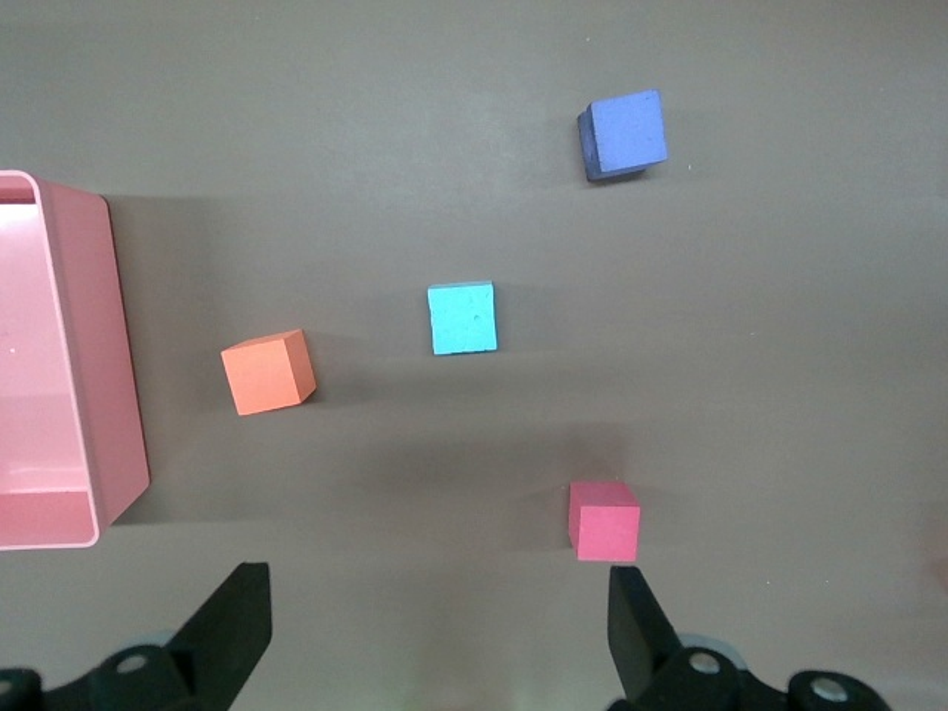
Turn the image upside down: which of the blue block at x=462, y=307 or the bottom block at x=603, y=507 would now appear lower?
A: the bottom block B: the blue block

B: the blue block

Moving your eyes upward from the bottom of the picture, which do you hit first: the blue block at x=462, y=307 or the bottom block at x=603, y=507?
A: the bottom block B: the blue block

A: the bottom block

